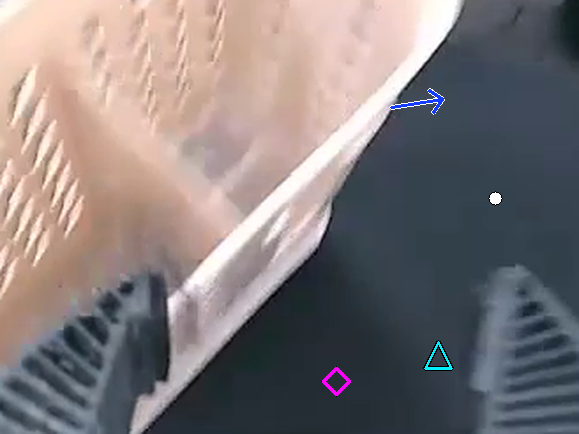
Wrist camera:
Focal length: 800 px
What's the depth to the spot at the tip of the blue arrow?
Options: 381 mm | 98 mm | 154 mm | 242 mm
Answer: 381 mm
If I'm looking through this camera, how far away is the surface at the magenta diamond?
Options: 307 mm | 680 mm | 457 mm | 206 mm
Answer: 307 mm
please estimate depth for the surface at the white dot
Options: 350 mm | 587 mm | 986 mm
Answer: 350 mm
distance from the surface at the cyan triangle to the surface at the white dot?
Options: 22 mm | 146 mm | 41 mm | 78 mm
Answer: 78 mm
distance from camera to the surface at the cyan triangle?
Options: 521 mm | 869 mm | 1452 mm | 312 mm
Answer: 312 mm
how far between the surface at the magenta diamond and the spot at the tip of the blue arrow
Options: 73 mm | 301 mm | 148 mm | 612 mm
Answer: 148 mm
